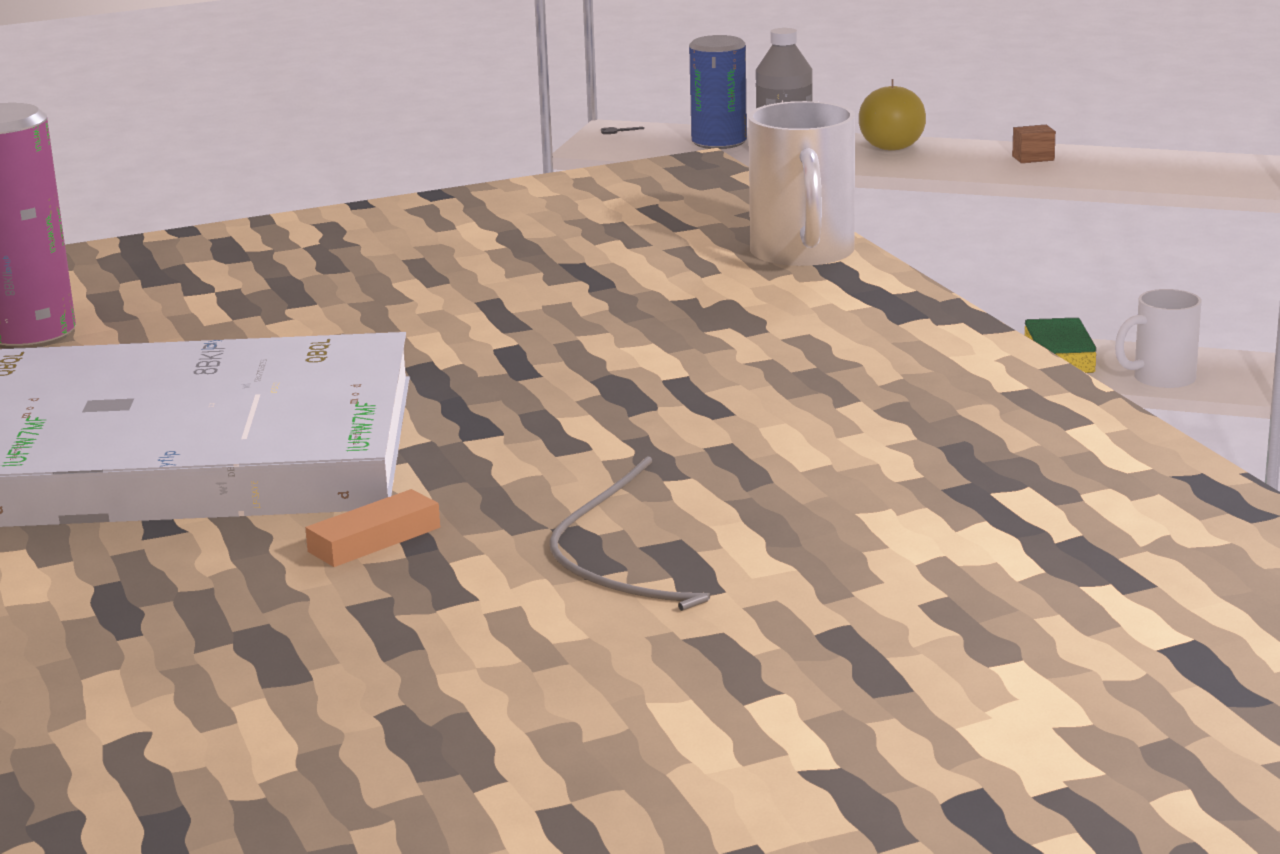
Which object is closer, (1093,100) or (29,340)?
(29,340)

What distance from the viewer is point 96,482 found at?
108.5 centimetres

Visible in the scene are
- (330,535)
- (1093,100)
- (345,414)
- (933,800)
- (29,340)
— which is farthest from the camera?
(1093,100)

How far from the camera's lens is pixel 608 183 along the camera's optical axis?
1.574m

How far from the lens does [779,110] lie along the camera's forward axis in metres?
1.425

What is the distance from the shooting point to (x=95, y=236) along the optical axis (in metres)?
4.028

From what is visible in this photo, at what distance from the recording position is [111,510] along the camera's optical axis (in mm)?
1091

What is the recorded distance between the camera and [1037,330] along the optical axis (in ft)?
8.744

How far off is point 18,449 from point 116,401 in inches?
2.69

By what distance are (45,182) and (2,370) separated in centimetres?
13.3

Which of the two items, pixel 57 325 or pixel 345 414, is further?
pixel 57 325

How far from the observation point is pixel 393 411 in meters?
1.166

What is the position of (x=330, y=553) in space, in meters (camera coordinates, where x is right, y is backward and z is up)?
(-0.141, -1.040, -0.058)

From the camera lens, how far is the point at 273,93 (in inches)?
193.05

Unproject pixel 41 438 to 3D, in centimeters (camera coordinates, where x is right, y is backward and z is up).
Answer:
(-29.5, -112.1, -0.6)

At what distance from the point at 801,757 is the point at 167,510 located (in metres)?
0.371

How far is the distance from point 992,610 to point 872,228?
298.7cm
